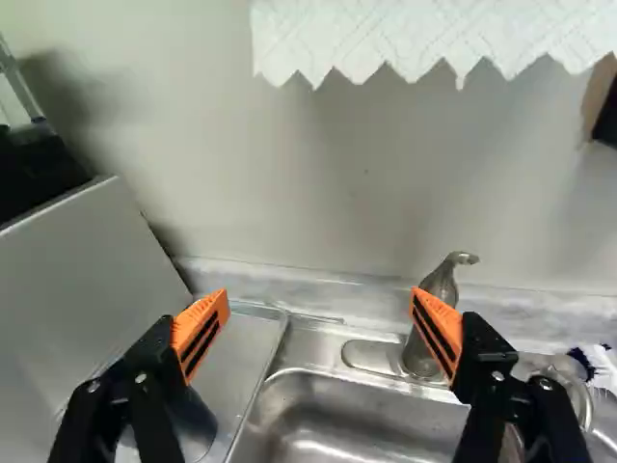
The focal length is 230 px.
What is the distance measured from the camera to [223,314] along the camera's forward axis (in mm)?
175

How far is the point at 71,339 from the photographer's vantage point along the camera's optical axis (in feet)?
1.020

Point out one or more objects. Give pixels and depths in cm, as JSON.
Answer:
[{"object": "dark cup", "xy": [200, 426], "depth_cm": 30.5}, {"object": "shiny tap", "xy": [442, 282], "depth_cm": 27.4}]

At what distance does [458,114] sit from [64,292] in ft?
1.799

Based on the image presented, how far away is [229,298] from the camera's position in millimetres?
546

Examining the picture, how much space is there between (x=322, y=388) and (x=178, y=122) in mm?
510

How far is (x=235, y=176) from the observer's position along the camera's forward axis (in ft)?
1.275

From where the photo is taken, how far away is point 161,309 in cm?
45.0

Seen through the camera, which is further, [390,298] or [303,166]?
[390,298]

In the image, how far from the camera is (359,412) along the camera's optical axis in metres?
0.439

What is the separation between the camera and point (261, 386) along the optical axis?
1.238 feet

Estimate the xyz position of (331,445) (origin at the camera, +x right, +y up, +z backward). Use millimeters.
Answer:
(30, -417, -469)

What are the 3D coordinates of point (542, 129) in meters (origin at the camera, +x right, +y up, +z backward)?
(0.258, 0.128, -0.256)

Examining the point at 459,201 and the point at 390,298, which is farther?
the point at 390,298

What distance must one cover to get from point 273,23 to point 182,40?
27.7 centimetres

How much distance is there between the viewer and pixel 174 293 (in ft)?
1.568

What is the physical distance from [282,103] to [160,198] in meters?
0.325

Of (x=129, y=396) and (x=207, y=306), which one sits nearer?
(x=129, y=396)
